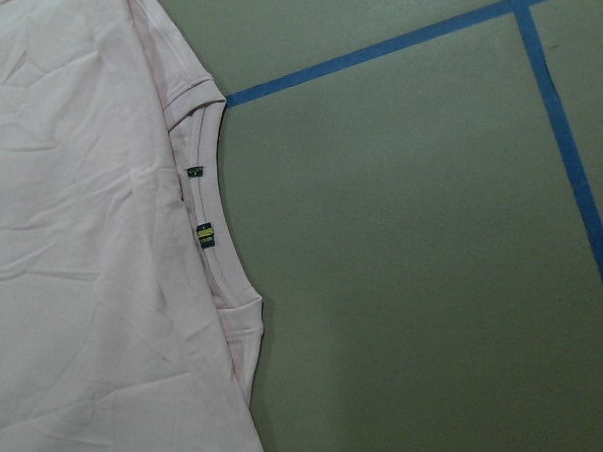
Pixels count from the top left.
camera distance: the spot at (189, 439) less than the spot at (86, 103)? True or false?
True.

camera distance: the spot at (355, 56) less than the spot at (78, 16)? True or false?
True.

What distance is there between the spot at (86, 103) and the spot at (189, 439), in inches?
Around 11.0 in.

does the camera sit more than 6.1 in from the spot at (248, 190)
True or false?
True.

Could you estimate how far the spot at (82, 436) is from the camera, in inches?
It's roughly 13.5 in from the lens.

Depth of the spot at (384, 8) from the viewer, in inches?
Looks like 12.9 in.

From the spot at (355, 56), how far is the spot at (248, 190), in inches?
I'd say 4.9 in.

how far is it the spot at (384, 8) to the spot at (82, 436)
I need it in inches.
Somewhere around 15.3 in.

